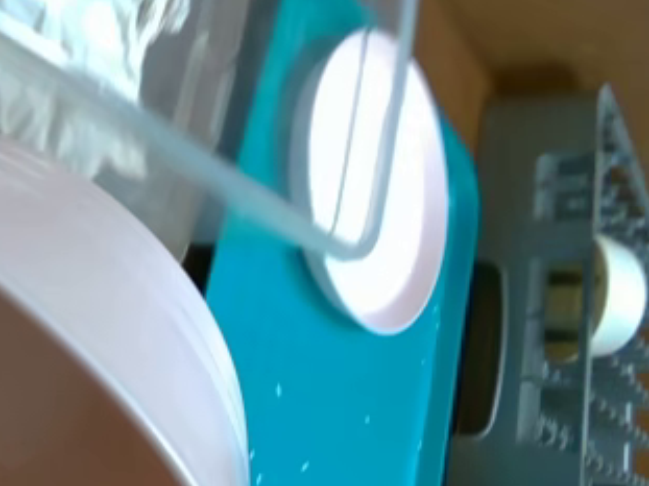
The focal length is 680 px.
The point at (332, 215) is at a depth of 40.5 cm.
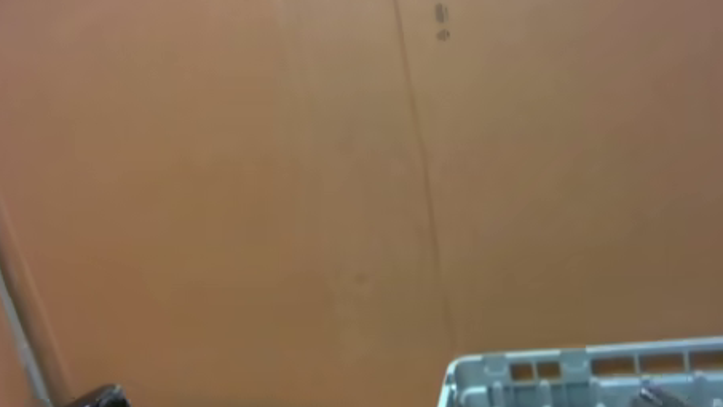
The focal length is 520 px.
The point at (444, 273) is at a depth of 66.4 cm.
